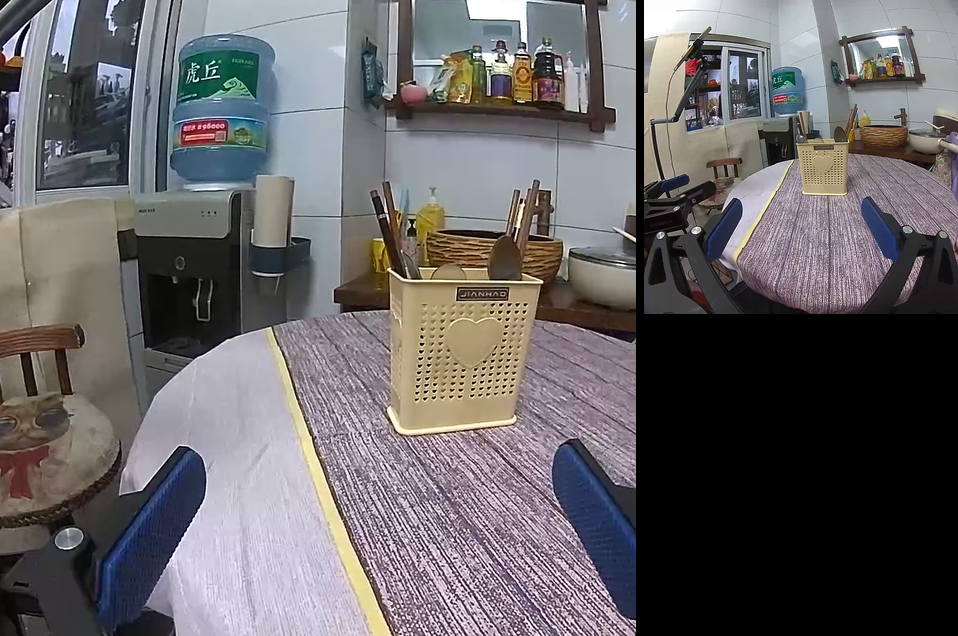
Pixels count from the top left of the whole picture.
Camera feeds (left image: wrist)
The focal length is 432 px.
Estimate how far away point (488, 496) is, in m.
0.319
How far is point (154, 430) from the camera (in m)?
0.387
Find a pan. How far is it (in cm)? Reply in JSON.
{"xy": [622, 276], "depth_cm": 88.7}
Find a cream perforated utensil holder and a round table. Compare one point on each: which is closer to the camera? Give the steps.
Cream perforated utensil holder: at (462, 351), depth ≈ 39.7 cm
Round table: at (482, 525), depth ≈ 28.6 cm
Comparison: 28.6 < 39.7
Closer: round table
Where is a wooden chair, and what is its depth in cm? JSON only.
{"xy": [28, 436], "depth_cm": 49.1}
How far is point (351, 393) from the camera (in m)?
0.499
